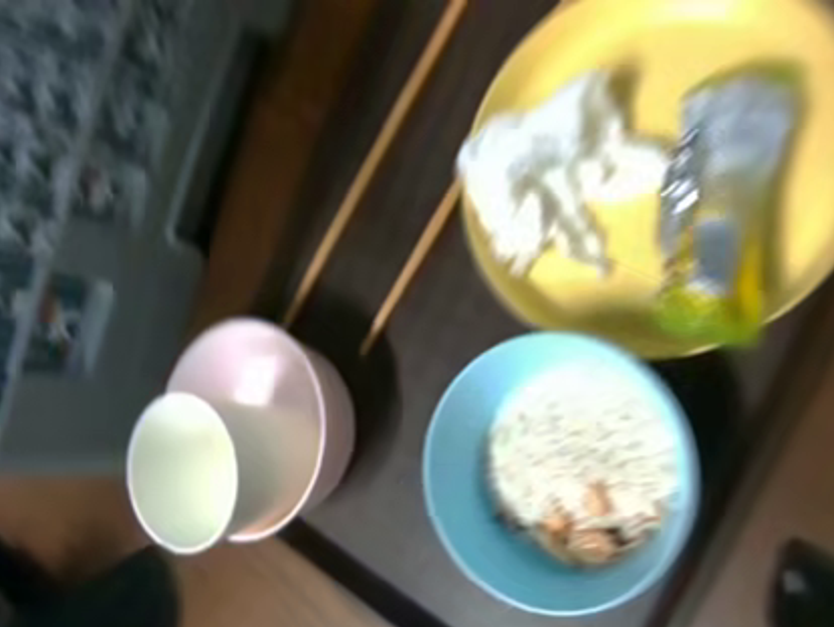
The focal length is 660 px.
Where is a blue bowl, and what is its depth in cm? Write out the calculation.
Location: (540, 585)
Endpoints: (561, 333), (561, 615)
Size in pixels = 615 - 333 = 282 px
Real size ~ 12.2 cm
Depth = focal length * real size / size in pixels = 660 * 12.2 / 282 = 28.6 cm
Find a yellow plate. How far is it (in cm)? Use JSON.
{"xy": [661, 41], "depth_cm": 31.3}
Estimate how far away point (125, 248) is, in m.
0.396
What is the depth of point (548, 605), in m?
0.285
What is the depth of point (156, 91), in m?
0.379
